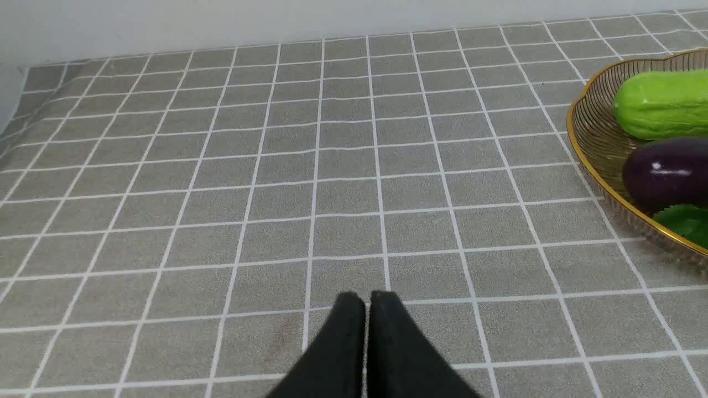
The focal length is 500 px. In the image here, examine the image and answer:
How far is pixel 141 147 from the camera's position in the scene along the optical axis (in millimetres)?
407

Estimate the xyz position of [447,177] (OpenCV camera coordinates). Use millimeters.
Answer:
(65, -20, 358)

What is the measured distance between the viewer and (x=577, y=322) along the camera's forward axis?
0.864 ft

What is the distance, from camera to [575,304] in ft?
0.891

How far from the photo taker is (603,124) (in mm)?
373

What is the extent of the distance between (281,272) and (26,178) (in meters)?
0.234

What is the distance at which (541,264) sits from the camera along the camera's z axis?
0.294 meters

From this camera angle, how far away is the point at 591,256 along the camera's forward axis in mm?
296

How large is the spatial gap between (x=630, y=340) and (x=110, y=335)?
10.79 inches

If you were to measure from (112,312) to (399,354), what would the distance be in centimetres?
25.2

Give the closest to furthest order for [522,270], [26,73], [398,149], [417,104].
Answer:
1. [522,270]
2. [398,149]
3. [417,104]
4. [26,73]

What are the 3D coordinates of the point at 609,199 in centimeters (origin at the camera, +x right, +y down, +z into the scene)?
(15.5, -0.4, 30.8)

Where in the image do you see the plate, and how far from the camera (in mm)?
[594,138], 365 mm

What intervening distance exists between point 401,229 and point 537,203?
0.093m

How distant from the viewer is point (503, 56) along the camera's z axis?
483mm

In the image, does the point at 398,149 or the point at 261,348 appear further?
the point at 398,149

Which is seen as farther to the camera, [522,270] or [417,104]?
[417,104]

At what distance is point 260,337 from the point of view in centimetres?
26.8
